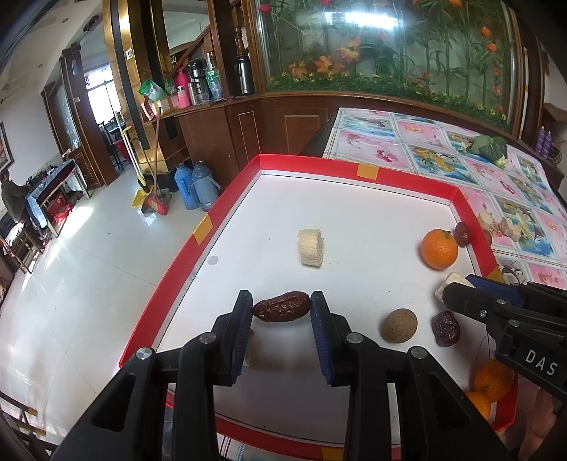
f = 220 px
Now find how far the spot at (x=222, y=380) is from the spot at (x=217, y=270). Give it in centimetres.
About 11.4 cm.
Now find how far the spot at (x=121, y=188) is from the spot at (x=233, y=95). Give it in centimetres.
About 212.6 cm.
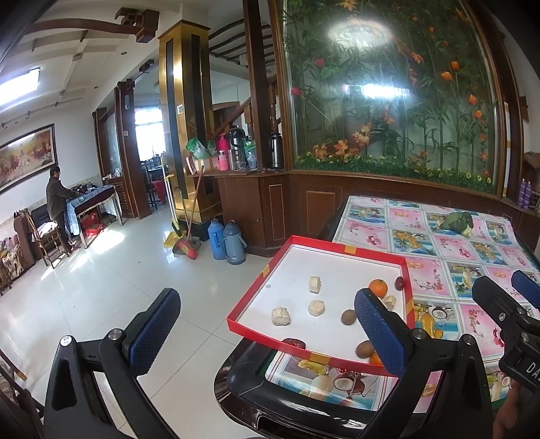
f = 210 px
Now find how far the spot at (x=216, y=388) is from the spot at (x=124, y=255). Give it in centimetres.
About 249.3 cm.
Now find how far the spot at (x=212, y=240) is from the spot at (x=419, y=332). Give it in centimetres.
About 183.8 cm.
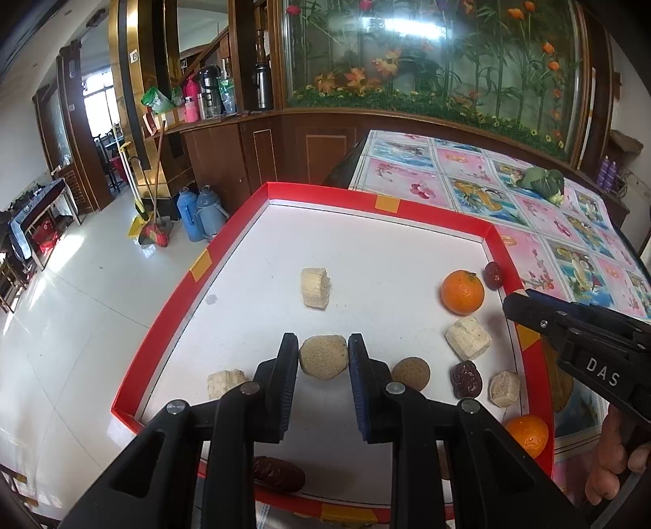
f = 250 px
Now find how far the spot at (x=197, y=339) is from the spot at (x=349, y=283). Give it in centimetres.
About 12.3 cm.
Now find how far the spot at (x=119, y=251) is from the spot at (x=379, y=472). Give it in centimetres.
About 226.1 cm.
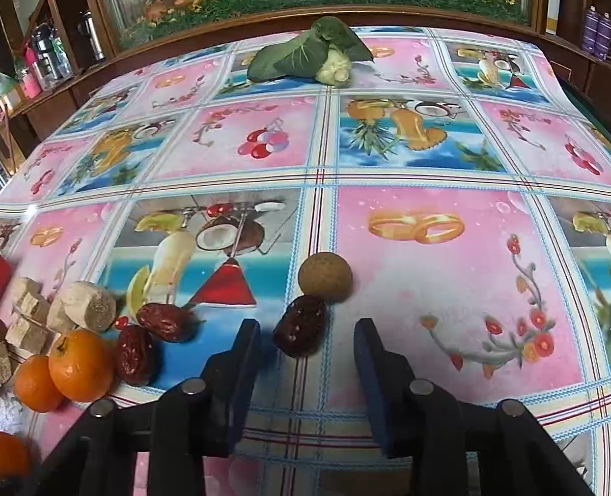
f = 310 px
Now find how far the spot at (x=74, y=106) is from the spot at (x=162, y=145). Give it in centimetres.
About 132.1 cm.
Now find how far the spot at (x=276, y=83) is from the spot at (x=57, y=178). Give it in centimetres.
About 28.1 cm.
